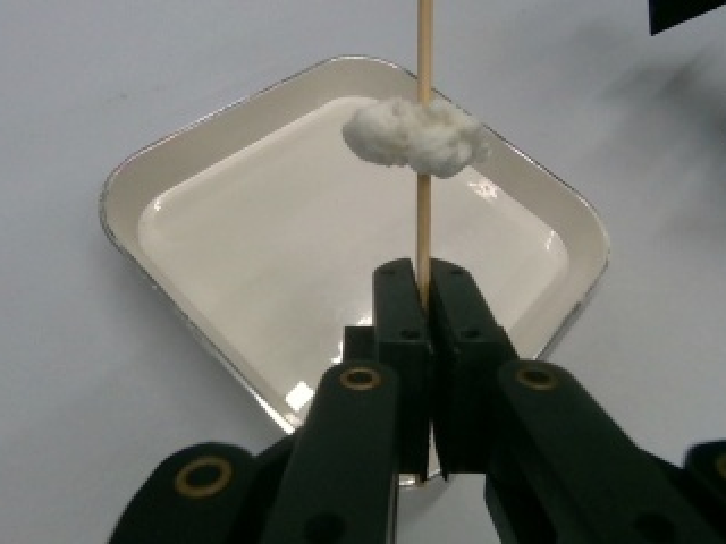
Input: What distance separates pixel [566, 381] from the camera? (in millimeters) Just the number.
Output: 67
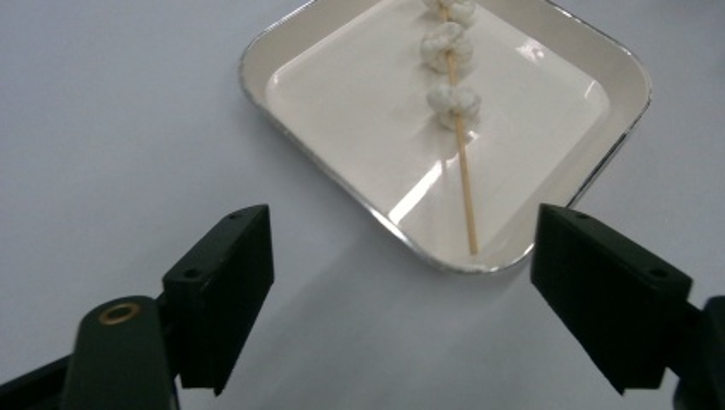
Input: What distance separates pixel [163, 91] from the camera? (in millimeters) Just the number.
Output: 176
